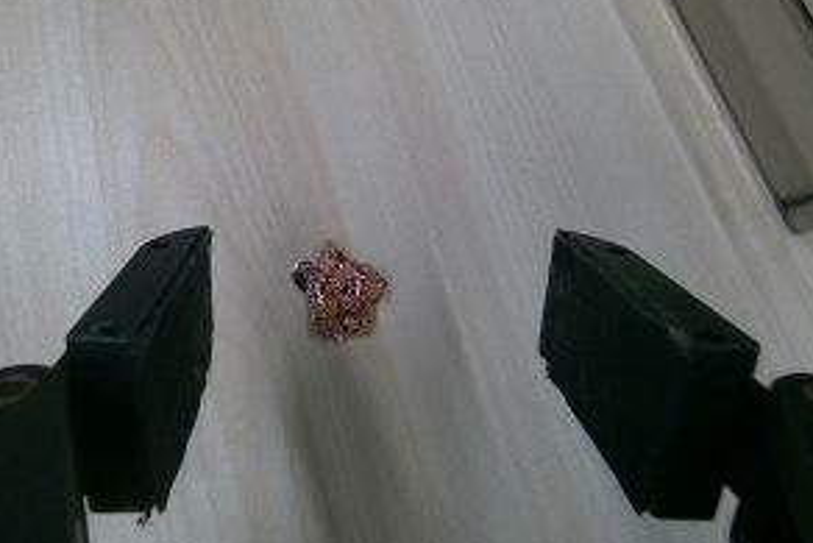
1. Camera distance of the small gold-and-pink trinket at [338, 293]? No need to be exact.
about 0.14 meters
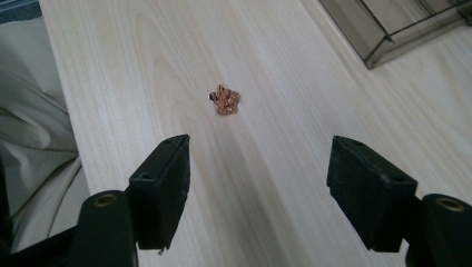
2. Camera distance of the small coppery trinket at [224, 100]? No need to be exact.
about 0.16 meters
